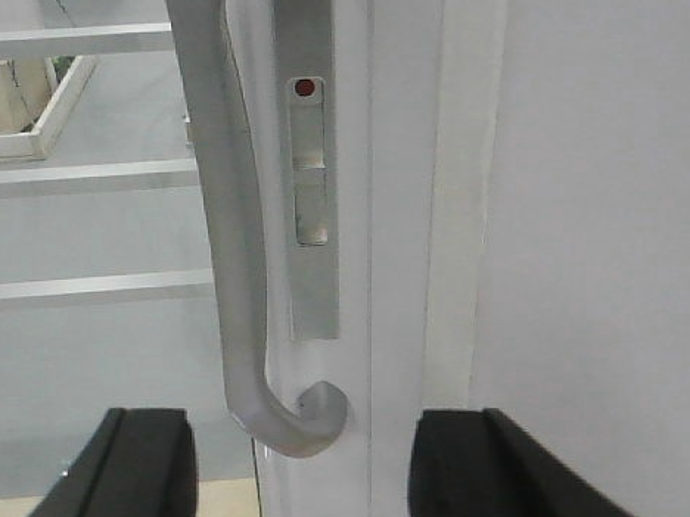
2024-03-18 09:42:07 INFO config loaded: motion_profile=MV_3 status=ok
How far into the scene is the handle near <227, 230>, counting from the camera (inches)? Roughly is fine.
13
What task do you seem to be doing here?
Opening or closing a door
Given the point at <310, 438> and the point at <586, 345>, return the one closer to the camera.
point at <310, 438>
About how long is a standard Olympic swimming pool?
A standard Olympic swimming pool is 50 metres long.
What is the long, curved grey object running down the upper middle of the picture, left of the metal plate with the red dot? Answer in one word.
Handle
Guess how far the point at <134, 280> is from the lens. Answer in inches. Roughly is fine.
16
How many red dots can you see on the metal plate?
Just one
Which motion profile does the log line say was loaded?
Motion profile MV_3
